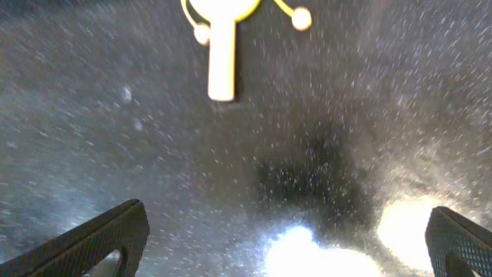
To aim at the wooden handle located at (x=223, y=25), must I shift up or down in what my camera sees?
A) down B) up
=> B
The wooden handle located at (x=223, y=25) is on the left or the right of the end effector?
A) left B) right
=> A
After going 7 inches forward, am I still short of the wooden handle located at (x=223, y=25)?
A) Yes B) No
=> B
